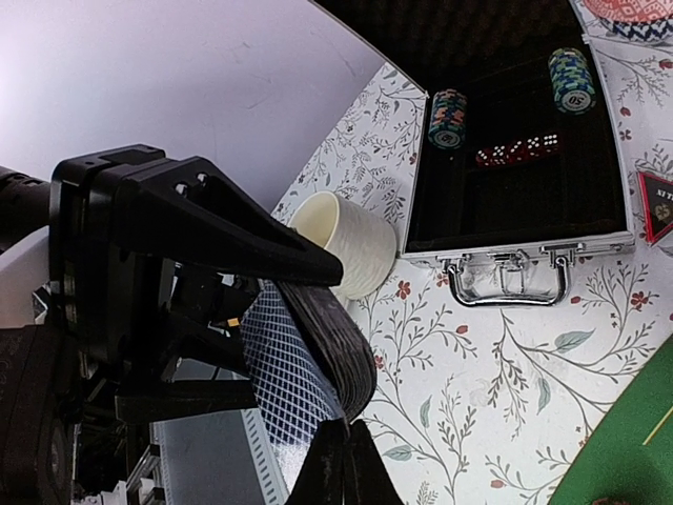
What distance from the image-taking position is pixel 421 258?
1.039 ft

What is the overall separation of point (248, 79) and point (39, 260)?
55.5 centimetres

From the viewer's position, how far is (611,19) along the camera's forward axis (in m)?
0.202

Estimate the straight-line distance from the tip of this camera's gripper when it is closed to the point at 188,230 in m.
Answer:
0.074

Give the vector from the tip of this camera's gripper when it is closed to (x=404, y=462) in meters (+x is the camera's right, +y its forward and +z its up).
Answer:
(0.057, 0.180, -0.134)

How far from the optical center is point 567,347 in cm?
21.5

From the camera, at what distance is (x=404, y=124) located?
45.7 cm

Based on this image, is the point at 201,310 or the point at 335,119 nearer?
the point at 201,310

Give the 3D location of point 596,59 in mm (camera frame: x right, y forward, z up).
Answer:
(229, 229, 169)

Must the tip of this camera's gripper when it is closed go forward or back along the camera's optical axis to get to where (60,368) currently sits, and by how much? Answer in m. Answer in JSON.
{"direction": "back", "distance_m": 0.027}

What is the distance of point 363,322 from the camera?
0.380m

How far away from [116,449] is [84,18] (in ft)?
11.827

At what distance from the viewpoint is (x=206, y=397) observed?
0.128m

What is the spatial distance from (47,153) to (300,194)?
0.480 m

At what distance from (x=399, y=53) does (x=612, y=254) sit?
0.954 ft

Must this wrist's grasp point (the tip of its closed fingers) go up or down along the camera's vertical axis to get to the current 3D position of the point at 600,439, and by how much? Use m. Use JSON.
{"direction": "down", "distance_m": 0.072}

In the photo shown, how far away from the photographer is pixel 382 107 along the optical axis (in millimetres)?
513

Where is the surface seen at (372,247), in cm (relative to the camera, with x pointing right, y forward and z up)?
(3.4, 35.5, 0.2)

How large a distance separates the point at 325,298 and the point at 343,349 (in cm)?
2.2

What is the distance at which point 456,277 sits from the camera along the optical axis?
0.290 metres

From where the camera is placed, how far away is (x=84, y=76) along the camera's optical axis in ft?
1.461

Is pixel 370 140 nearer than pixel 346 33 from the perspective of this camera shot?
Yes

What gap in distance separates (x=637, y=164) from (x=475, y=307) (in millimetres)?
184

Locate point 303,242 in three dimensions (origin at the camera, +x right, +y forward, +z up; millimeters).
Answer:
(-13, 135, 3)

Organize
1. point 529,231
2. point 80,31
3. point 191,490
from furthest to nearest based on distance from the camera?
1. point 191,490
2. point 80,31
3. point 529,231

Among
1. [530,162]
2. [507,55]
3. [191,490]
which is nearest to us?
[530,162]

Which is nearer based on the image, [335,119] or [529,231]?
[529,231]
